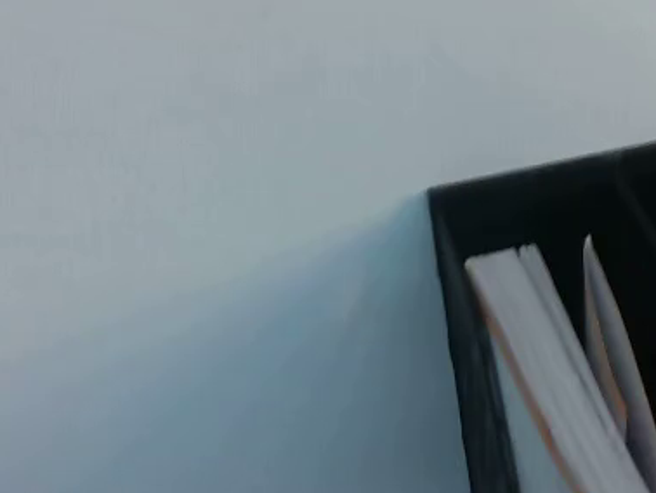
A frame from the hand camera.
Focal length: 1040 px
[request] What's the distance to the spot at pixel x=564, y=151 from the camera position?
[reply] Approximately 0.498 meters.
[request] From this vantage point, how far off is the stand @ x=552, y=202?
[reply] Approximately 0.499 meters.
[request] From this vantage point, how far off is the spot at pixel x=292, y=469?
[reply] Approximately 0.597 meters.
[request] does the camera sit more than 0.23 meters from the spot at pixel x=73, y=216
True or false?
[reply] True.
[request] Guess how far the spot at pixel x=275, y=316 is from the lens.
[reply] Approximately 0.536 meters.
